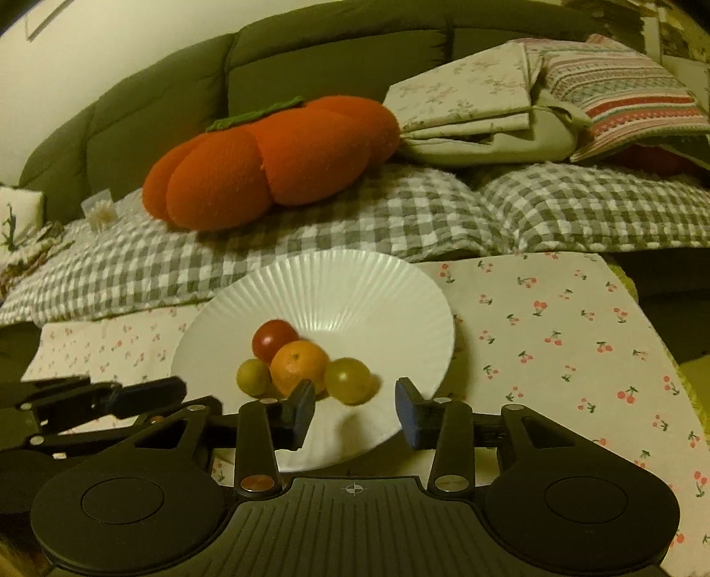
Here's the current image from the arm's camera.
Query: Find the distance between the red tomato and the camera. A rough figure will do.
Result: 25 centimetres
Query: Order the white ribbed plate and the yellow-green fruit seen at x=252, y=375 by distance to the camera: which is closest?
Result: the yellow-green fruit
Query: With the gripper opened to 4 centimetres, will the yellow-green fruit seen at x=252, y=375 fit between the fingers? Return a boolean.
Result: true
